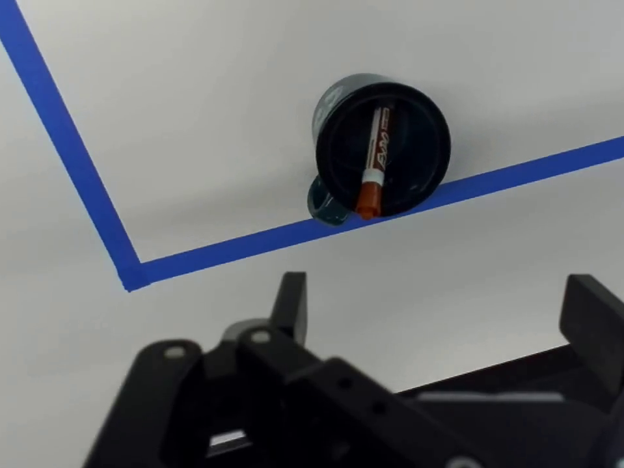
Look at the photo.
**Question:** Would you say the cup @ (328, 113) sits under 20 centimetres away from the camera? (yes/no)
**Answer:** no

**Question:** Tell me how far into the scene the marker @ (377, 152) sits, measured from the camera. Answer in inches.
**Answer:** around 14.8 inches

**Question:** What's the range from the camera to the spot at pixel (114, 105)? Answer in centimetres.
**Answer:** around 41.5 centimetres

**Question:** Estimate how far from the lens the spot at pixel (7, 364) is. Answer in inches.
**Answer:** around 20.5 inches

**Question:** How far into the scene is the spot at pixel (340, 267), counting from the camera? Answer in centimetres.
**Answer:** around 50.7 centimetres

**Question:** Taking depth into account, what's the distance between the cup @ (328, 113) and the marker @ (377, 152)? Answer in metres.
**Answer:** around 0.053 metres

